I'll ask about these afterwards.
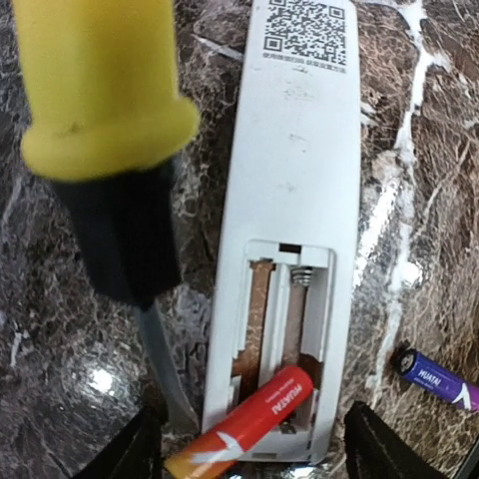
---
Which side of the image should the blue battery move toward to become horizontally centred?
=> left
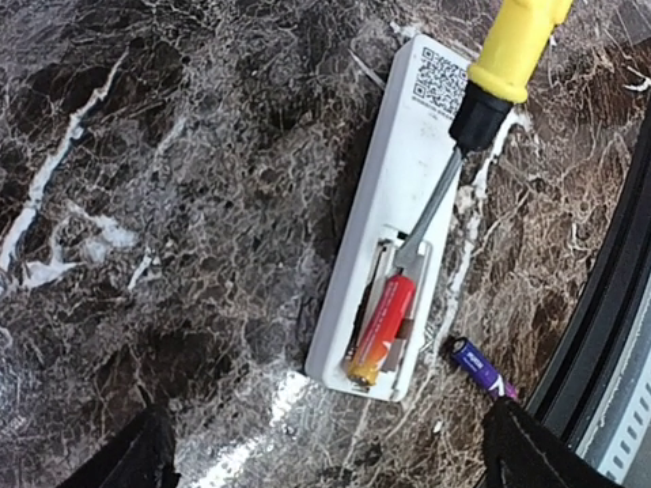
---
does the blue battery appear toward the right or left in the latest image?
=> right
